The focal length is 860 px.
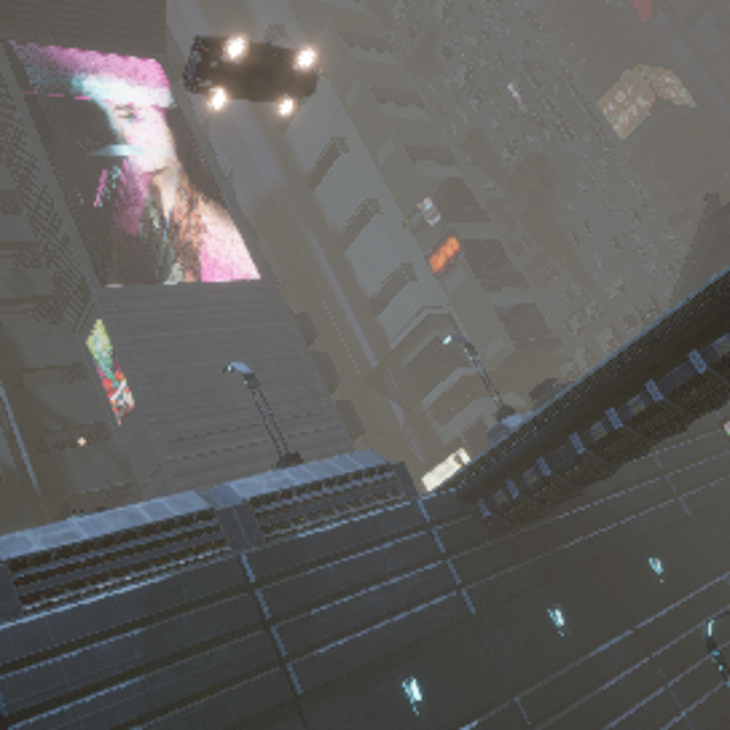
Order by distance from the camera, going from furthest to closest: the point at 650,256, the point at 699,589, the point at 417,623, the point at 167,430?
the point at 650,256
the point at 167,430
the point at 699,589
the point at 417,623

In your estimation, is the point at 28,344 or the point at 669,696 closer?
the point at 669,696

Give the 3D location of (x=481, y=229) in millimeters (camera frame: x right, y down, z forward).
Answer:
(9069, -10271, 66345)

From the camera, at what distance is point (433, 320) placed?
6242 centimetres

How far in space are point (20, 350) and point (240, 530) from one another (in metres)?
19.6

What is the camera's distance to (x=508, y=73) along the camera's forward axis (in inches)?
3108

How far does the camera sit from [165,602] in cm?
1890

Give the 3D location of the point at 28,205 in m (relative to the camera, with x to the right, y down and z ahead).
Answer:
(-15.40, -7.22, 40.47)

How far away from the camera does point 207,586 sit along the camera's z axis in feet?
64.4

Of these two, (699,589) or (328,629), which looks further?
(699,589)

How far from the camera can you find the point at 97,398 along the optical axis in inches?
1472

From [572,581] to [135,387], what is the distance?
18.9 metres

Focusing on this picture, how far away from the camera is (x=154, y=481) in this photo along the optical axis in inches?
1360

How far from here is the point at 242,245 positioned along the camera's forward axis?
4411 centimetres

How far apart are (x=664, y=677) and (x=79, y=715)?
17655 millimetres

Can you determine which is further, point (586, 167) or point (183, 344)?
point (586, 167)

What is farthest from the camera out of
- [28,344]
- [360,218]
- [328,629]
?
[360,218]

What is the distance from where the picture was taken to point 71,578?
1860 cm

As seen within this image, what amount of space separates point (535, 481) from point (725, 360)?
20.9 feet

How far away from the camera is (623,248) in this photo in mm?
71769

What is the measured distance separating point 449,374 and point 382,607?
40.2 m

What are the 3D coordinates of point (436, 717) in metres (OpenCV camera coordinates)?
(1.80, 8.89, 21.08)

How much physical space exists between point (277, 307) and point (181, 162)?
1145 centimetres
